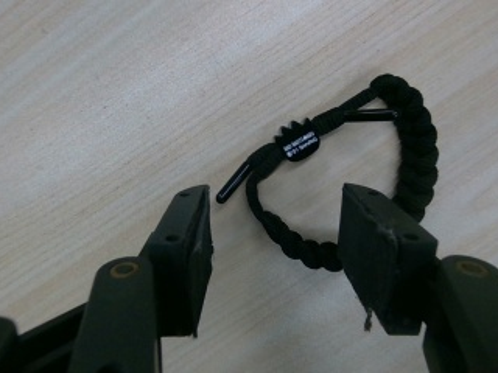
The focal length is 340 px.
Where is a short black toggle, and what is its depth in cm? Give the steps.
Pixel: (298, 140)
Opposite edges: (282, 149), (313, 131)
Apparent size = √((313 - 282)² + (149 - 131)²) = 36 px
Actual size ≈ 1.3 cm
Distance from the camera = focal length · actual size / apparent size = 340 · 1.3 / 36 = 12.3 cm
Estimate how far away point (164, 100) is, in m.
0.120
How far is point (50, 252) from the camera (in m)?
0.124
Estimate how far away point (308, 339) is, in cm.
13.9
